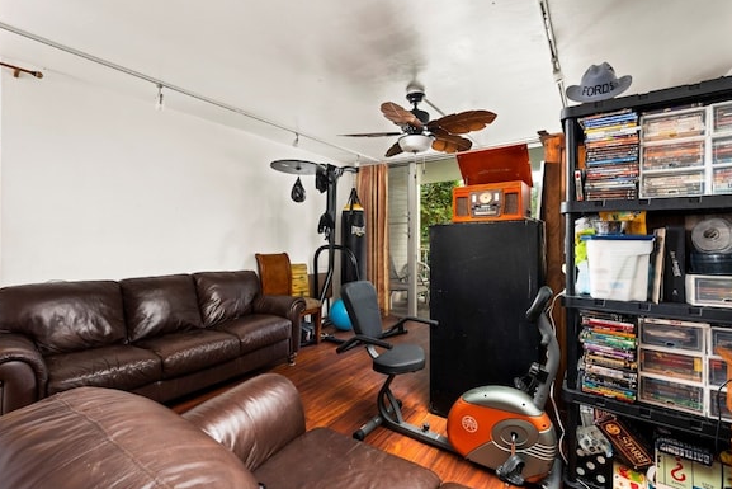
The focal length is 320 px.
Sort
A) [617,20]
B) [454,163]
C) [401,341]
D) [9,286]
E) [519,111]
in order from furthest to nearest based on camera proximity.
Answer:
[454,163]
[401,341]
[519,111]
[9,286]
[617,20]

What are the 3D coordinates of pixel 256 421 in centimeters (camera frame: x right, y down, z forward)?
(-40, 64, 119)

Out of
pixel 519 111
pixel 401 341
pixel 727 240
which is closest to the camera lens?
pixel 727 240

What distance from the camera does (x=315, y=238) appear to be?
519 cm

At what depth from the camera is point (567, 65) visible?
2.50m

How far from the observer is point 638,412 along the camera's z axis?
144 centimetres

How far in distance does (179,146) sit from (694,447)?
4.53 metres

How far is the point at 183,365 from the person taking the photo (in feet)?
8.21

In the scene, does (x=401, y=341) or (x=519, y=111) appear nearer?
(x=519, y=111)

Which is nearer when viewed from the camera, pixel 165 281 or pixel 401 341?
pixel 165 281

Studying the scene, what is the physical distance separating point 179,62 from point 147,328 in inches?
86.9

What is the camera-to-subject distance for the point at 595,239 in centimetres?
150

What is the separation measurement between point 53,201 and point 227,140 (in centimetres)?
177

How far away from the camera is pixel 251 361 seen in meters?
3.03

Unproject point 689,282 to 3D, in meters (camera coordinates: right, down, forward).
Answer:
(1.39, 0.16, 1.39)

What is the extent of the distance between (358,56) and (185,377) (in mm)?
2812

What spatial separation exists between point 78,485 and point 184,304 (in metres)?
2.96

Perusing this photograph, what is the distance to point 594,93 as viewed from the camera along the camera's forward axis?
156 cm

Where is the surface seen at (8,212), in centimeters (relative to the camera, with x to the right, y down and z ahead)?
(-282, -25, 256)

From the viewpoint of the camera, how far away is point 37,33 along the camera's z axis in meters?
2.19

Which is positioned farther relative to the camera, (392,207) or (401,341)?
(392,207)

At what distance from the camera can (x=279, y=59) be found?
8.10 ft

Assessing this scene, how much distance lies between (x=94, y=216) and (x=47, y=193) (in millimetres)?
355
